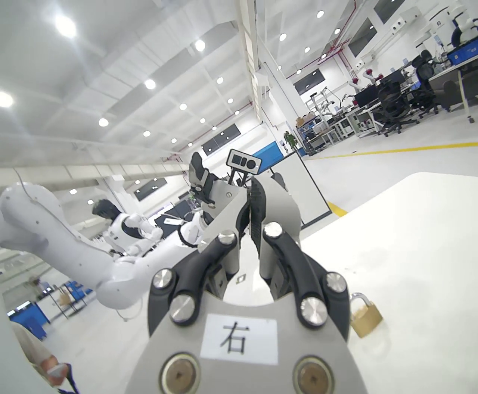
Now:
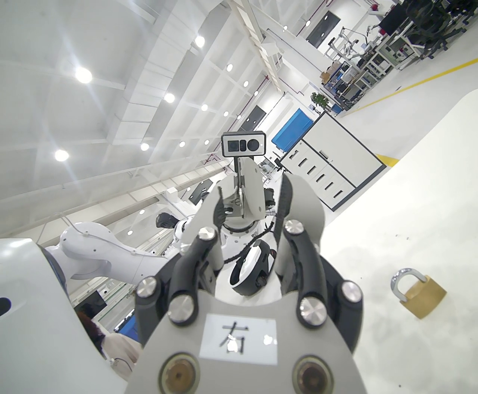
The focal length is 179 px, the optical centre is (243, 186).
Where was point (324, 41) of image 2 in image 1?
[307, 92]
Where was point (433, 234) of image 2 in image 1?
[374, 272]
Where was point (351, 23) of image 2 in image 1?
[332, 86]
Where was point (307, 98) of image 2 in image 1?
[280, 134]
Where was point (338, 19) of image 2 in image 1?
[323, 79]
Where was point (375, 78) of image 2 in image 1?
[338, 137]
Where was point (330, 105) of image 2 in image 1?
[297, 146]
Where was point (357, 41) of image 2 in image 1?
[333, 102]
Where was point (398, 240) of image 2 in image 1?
[346, 273]
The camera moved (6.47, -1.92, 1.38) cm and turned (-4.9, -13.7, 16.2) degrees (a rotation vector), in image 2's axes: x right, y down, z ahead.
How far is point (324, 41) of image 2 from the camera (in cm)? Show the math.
In image 1: (307, 92)
Lens distortion: too large to triangulate
Depth ≈ 567.0 cm
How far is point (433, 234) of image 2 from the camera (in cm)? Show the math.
In image 1: (374, 272)
Lens distortion: too large to triangulate
Depth ≈ 24.3 cm
